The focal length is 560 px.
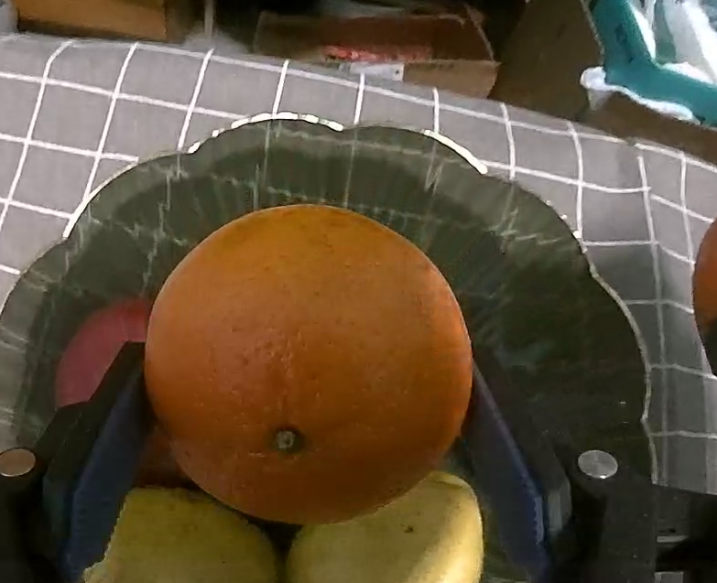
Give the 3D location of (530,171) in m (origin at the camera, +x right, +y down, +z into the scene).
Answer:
(0.088, -0.058, 0.272)

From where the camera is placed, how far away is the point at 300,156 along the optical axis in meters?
0.231

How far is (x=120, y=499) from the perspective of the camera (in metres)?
0.085

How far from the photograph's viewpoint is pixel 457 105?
28.1 cm

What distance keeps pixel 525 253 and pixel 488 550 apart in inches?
4.89

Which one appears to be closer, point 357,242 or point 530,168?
point 357,242

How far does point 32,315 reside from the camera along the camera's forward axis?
177mm

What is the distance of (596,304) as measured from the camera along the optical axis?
0.210 metres

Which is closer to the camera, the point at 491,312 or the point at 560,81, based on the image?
the point at 491,312

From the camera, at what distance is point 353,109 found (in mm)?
269

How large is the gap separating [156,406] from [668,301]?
0.249 m

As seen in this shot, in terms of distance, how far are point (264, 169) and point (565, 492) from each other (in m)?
0.194

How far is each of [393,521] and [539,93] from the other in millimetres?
495

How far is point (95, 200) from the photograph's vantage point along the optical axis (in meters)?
0.194

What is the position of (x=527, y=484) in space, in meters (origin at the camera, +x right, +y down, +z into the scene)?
(0.026, 0.030, 0.080)

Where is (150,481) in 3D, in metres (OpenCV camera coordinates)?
(-0.065, 0.063, 0.166)

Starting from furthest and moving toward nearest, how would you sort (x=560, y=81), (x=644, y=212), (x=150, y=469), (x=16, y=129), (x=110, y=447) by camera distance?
1. (x=560, y=81)
2. (x=644, y=212)
3. (x=16, y=129)
4. (x=150, y=469)
5. (x=110, y=447)

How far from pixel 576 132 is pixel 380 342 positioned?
249mm

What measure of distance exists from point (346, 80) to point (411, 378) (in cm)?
21.8

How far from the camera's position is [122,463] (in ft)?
0.287

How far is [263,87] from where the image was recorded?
0.861ft

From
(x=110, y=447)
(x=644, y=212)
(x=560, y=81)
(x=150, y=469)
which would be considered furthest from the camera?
(x=560, y=81)
